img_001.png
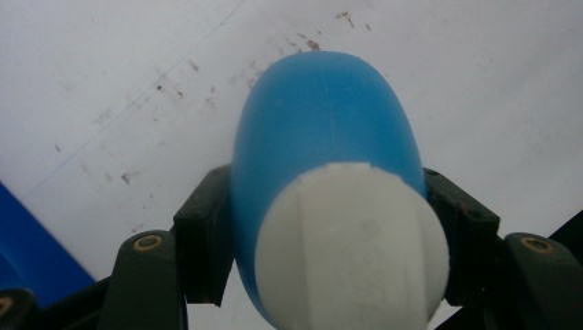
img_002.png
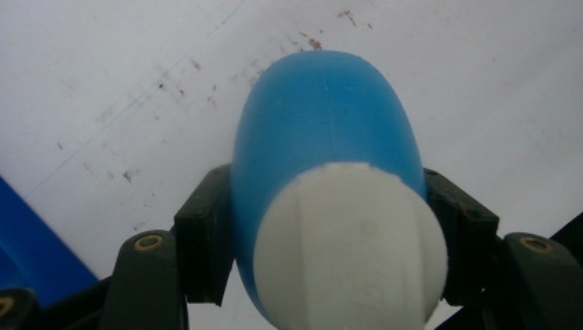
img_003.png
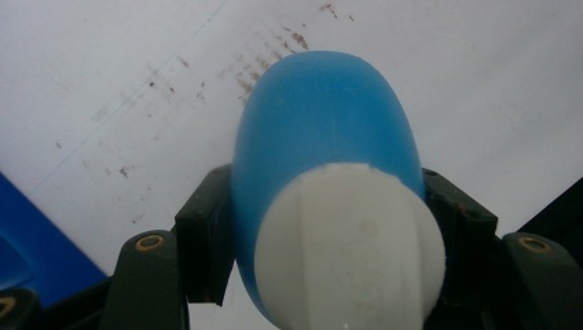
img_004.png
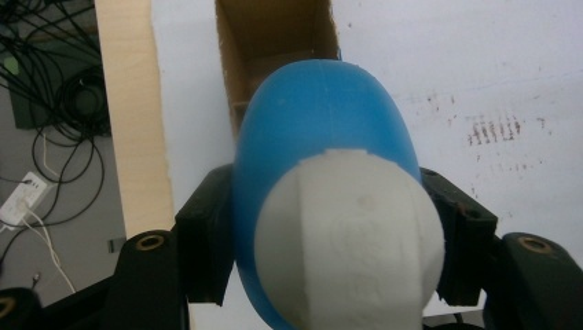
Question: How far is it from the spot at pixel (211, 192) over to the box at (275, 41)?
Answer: approximately 32.7cm

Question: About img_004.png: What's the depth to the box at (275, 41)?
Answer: approximately 36.8cm

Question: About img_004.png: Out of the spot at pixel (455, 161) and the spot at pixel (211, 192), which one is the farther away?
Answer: the spot at pixel (455, 161)

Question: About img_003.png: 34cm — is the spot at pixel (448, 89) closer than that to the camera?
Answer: yes

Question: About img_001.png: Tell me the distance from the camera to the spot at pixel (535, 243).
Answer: approximately 6.7cm

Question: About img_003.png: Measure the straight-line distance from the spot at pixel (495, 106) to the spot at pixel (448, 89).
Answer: approximately 4.1cm

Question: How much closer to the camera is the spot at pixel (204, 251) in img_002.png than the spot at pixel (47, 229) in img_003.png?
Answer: 17.0cm

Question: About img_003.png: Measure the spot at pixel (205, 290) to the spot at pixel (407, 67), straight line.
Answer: approximately 23.0cm

